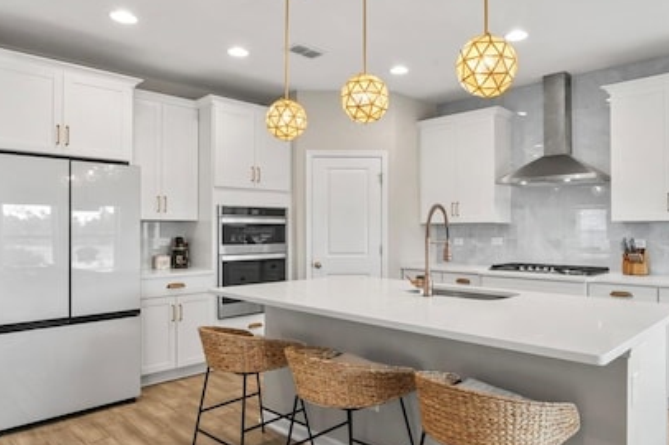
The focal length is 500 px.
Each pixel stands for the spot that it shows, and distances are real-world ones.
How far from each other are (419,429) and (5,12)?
374cm

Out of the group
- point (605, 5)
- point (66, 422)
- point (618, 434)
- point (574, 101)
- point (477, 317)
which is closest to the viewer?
point (618, 434)

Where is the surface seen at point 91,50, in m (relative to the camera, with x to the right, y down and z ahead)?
(-1.90, -1.36, 4.38)

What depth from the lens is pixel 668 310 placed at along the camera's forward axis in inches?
82.6

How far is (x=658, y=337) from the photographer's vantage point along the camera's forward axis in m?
2.02

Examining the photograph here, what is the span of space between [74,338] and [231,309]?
1408 mm

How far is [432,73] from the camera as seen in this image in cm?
466

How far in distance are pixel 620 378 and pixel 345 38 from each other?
3096 mm

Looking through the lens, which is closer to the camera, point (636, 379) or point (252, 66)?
point (636, 379)

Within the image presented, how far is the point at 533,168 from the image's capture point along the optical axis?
172 inches

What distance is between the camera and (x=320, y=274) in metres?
5.25

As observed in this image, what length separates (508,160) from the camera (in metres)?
5.02

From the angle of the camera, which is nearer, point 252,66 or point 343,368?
point 343,368

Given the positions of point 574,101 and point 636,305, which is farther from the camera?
point 574,101

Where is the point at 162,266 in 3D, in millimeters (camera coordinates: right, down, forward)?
(-1548, 412, 4850)

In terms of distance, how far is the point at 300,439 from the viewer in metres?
3.10

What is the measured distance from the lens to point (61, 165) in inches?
149

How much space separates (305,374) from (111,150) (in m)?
2.88

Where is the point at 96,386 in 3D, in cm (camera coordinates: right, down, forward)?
(-171, 121, 388)

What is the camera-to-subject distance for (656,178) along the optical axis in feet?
12.2

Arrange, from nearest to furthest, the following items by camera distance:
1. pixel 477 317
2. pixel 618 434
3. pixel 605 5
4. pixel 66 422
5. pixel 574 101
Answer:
pixel 618 434 → pixel 477 317 → pixel 605 5 → pixel 66 422 → pixel 574 101

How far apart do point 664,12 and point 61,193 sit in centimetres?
427

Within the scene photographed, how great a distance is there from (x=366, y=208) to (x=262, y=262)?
3.89 ft
